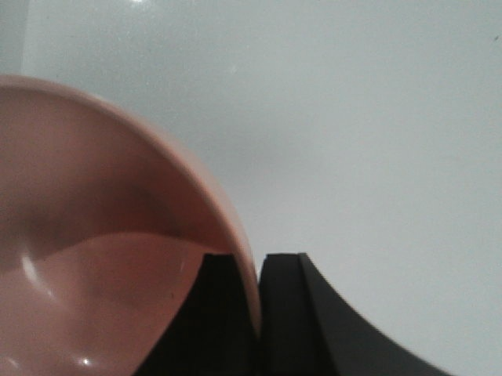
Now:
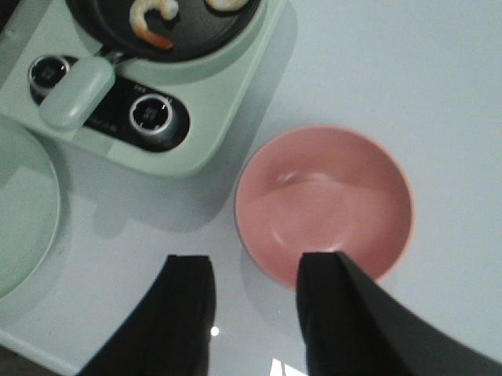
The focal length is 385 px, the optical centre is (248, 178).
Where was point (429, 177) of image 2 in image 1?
[245, 121]
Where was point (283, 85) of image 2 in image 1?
[28, 57]
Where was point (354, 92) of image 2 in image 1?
[124, 37]
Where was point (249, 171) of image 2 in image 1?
out of view
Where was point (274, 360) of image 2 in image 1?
out of view
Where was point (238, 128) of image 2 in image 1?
out of view
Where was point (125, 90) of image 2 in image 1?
out of view
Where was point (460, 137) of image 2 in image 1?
[269, 58]
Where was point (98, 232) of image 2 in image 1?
out of view
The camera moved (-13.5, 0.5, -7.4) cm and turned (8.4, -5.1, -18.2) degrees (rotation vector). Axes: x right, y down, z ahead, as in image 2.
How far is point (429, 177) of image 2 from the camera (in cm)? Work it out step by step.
In image 1: (245, 121)
Lens distortion: small
With the camera's turn undone = (245, 121) rotated by (-8.4, 5.1, 18.2) degrees = (288, 184)
Parallax in x = 288 - 429 = -141 px
Pixels from centre = 288 - 248 = 40 px
Depth = (focal length × move right - pixels from centre × move ahead) / parallax = (385 × (-13.5) - 40 × (-7.4)) / (-141) = (-5197.5 - (-296)) / (-141) = -4901.5 / (-141) = 34.8 cm
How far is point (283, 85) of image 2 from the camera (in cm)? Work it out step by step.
In image 1: (28, 57)
Lens distortion: small
With the camera's turn undone = (28, 57) rotated by (-8.4, 5.1, 18.2) degrees = (115, 68)
Parallax in x = 115 - 283 = -168 px
Pixels from centre = 115 - 248 = -133 px
Depth = (focal length × move right - pixels from centre × move ahead) / parallax = (385 × (-13.5) - (-133) × (-7.4)) / (-168) = (-5197.5 - 984.2) / (-168) = -6181.7 / (-168) = 36.8 cm
